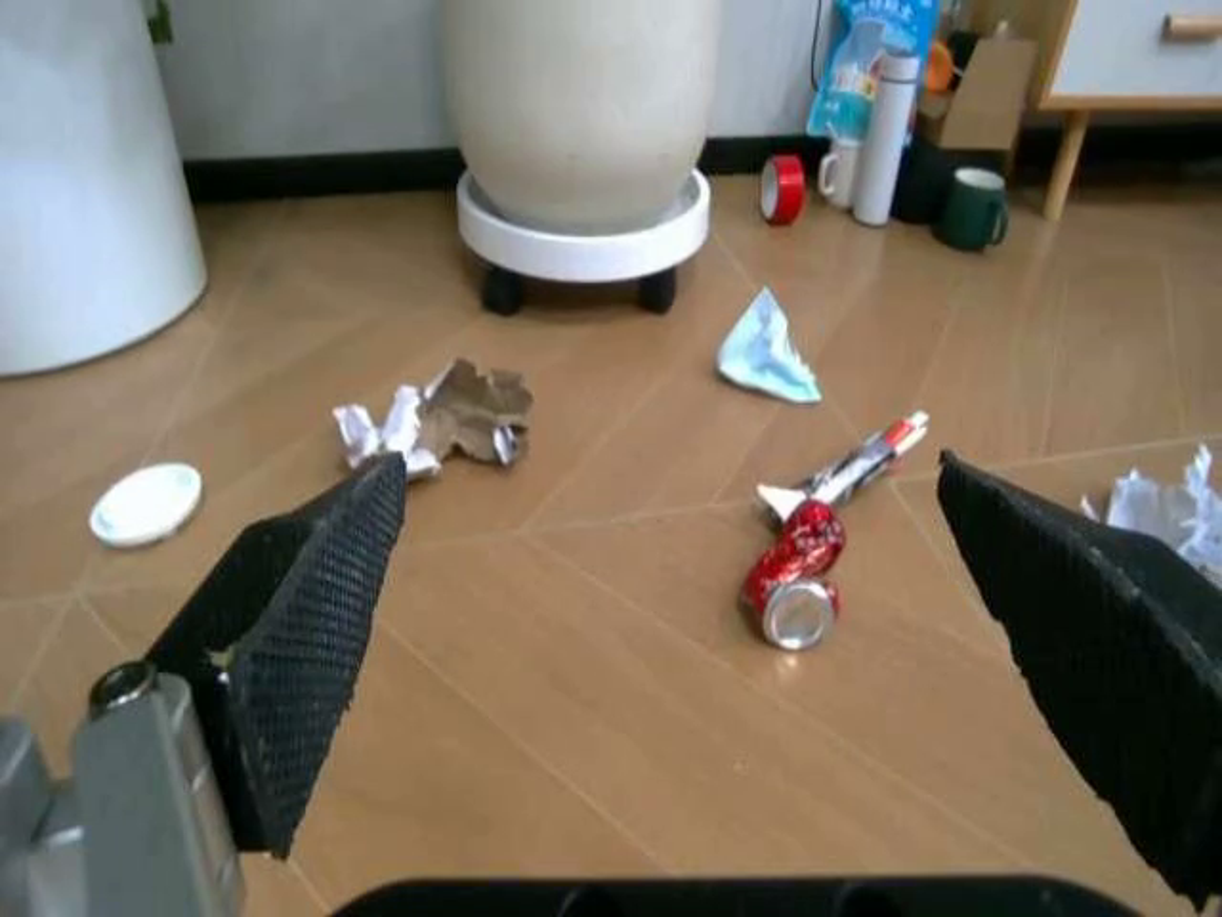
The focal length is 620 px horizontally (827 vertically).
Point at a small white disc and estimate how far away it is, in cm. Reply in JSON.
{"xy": [146, 501], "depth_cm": 62.6}
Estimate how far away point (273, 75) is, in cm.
114.9
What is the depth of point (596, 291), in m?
0.973
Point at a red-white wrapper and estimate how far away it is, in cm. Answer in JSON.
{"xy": [863, 461], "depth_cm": 64.0}
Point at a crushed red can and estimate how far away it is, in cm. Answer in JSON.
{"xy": [797, 568], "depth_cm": 53.9}
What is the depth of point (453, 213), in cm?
118.2
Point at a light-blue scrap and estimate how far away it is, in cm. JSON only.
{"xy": [768, 354], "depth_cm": 79.0}
